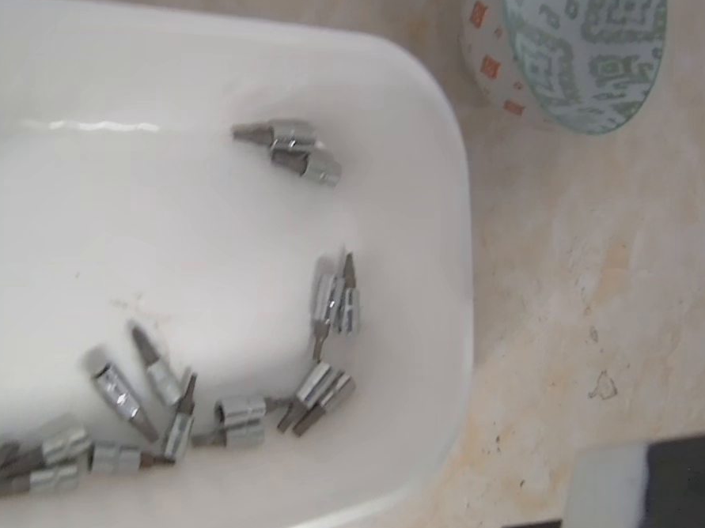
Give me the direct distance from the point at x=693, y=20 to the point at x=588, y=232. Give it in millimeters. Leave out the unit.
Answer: 181
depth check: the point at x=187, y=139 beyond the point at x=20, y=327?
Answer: Yes.
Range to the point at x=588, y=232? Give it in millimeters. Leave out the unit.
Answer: 390
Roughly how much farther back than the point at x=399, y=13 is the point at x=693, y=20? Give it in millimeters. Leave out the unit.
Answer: 169
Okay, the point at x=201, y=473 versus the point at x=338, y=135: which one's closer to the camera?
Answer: point at x=201, y=473
